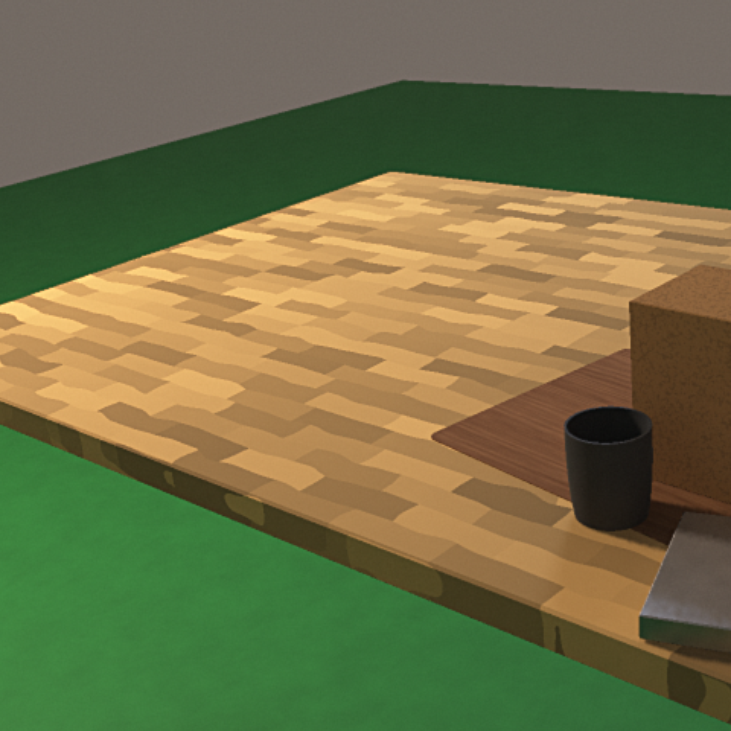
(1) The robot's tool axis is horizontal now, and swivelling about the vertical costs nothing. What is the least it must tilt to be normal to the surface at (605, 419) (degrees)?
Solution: 0°.
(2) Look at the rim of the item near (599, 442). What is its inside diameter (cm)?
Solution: 5 centimeters.
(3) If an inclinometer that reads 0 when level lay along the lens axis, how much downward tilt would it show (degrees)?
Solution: 22°.
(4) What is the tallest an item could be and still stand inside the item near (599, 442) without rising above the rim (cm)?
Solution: 6 centimeters.
